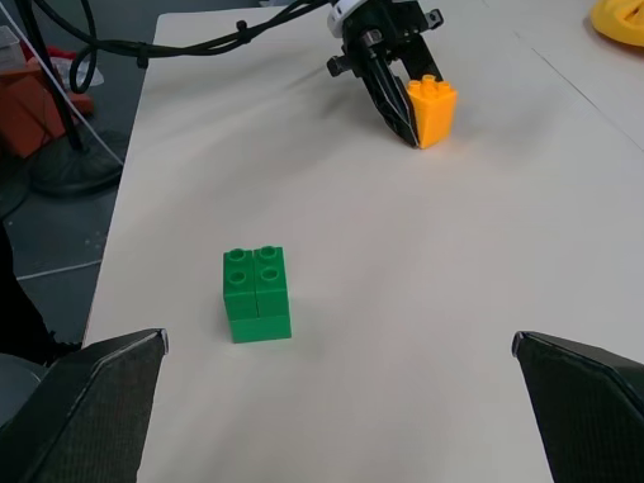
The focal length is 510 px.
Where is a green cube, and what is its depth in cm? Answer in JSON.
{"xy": [261, 293], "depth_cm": 22.9}
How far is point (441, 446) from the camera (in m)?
0.21
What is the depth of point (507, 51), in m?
0.50
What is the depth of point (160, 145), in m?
0.40
